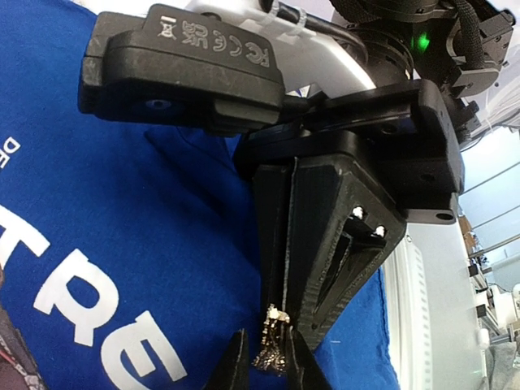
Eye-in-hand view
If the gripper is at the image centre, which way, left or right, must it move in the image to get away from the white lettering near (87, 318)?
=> Right
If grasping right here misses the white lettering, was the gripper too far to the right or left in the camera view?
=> Right
